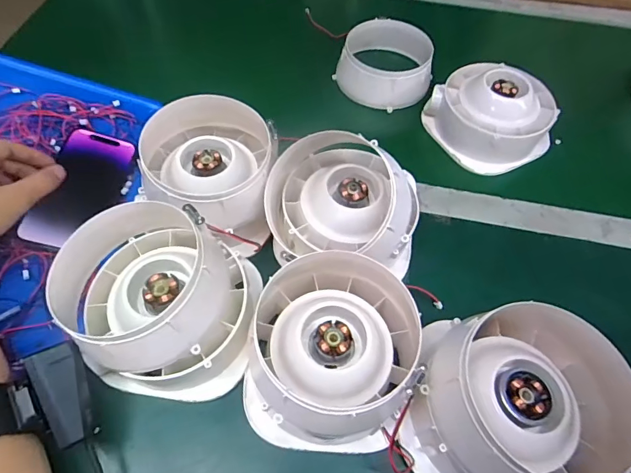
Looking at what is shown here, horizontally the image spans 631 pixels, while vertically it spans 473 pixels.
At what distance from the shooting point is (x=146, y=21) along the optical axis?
89.1 cm

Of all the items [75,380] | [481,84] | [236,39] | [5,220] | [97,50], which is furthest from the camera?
[236,39]

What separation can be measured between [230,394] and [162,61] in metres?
0.911

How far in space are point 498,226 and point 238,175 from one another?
280 mm

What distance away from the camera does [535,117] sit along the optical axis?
1.638ft

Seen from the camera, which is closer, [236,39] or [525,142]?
[525,142]

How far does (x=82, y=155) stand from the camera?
51.3 centimetres

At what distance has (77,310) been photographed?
1.087ft

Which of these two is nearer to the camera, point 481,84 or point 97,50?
point 481,84

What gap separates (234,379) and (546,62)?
68.8cm

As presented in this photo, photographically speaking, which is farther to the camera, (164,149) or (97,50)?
(97,50)

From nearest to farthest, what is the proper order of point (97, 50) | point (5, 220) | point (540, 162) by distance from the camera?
point (5, 220)
point (540, 162)
point (97, 50)

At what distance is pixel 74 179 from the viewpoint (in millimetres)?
511

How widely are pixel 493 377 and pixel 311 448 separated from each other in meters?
0.147

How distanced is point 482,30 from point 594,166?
29.8 cm

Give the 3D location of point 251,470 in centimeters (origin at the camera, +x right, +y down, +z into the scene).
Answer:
(-4.9, 17.9, 32.0)

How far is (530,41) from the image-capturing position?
70.2 centimetres

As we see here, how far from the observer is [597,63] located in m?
0.640

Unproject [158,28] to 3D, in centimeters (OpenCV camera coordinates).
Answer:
(-35.3, -46.7, 93.6)

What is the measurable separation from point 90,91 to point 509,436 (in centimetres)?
53.2

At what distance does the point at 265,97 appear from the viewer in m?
1.151

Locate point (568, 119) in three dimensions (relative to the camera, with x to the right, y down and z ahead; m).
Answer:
(0.402, -0.185, 0.681)

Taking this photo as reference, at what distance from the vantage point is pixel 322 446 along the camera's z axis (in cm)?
33.0
